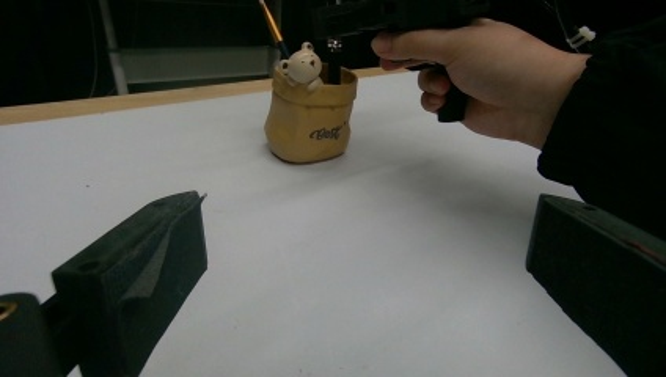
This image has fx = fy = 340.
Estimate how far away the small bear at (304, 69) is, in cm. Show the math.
Physical size ~ 3.2 cm
Opposite edges: (293, 53), (316, 87)
Size in the image = sqrt((316 - 293)**2 + (87 - 53)**2) = 41 px
Distance = focal length * physical size / size in the image = 340 * 3.2 / 41 = 26.5 cm
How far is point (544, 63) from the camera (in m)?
0.224
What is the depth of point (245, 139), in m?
0.354
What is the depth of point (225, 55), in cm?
175.3
